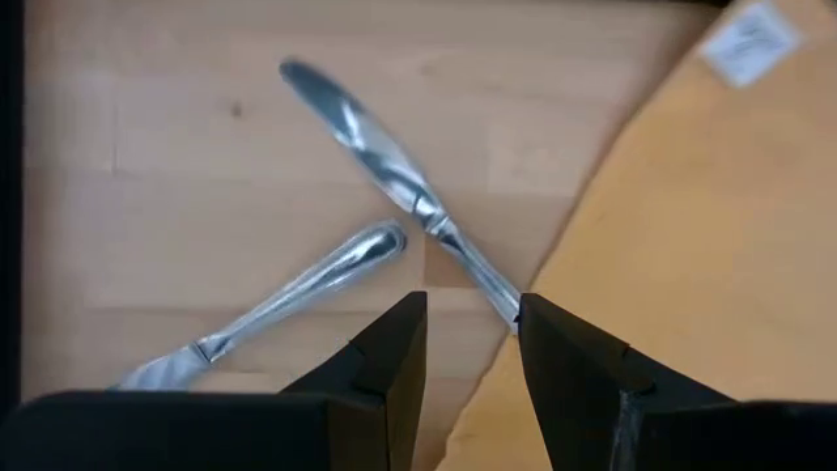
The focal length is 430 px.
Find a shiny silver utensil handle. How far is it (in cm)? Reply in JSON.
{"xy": [501, 293], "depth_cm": 21.2}
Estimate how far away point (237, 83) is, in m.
0.20
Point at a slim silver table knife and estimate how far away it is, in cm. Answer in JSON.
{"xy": [358, 132], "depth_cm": 20.6}
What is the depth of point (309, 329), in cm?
21.0
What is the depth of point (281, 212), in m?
0.21
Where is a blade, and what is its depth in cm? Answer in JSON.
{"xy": [170, 372], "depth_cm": 20.7}
